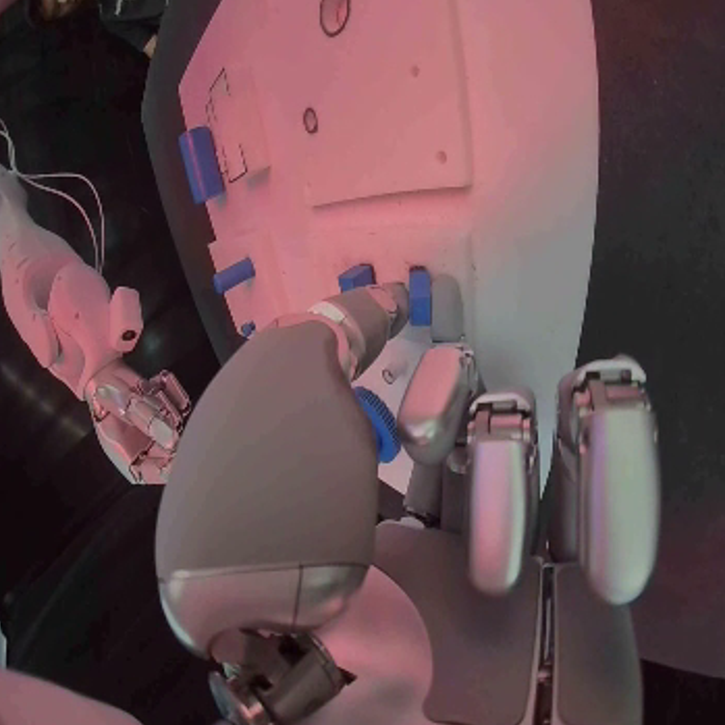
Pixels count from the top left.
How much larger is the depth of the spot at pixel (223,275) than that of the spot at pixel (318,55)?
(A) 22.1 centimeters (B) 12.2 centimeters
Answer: (B)
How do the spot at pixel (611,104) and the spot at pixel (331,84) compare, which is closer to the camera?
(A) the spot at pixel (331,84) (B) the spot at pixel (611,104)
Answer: (B)
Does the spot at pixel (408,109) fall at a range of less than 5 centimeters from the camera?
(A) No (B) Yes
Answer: (A)
